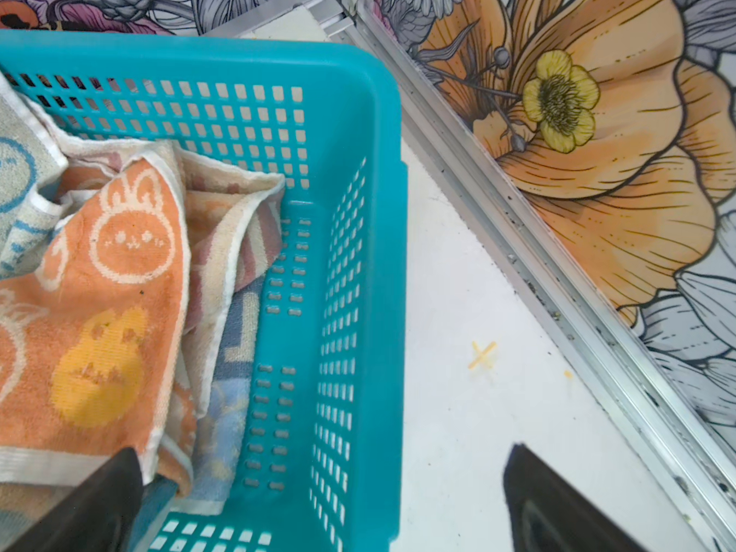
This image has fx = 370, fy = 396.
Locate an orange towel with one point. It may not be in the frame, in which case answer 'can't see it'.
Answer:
x=35, y=354
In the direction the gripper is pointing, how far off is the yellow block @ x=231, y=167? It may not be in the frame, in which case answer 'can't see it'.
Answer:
can't see it
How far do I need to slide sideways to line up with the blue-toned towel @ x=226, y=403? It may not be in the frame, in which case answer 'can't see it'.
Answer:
left: 2.2 inches
